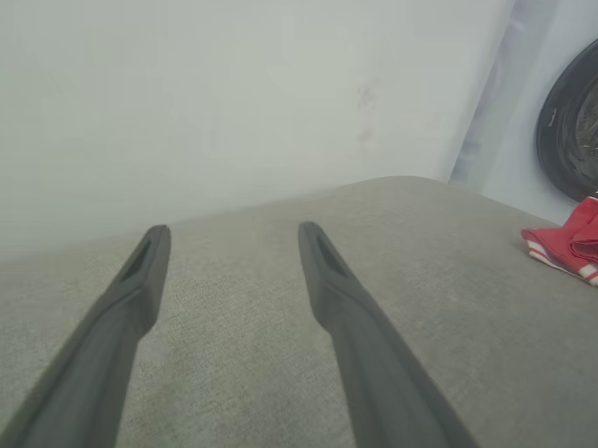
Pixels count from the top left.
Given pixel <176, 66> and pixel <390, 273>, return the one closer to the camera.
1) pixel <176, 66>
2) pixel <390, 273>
2) pixel <390, 273>
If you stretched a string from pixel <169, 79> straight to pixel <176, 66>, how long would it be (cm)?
2.0 cm
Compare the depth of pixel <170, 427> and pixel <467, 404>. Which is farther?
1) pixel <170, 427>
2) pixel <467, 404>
2) pixel <467, 404>
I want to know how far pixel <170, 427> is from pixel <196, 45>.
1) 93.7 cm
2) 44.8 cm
2) 44.8 cm
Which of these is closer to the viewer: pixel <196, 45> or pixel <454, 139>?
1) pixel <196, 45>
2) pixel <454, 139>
1) pixel <196, 45>
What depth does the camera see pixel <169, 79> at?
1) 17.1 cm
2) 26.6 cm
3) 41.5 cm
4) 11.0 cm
3) 41.5 cm
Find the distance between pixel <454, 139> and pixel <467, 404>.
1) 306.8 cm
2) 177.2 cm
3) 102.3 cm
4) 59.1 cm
3) 102.3 cm
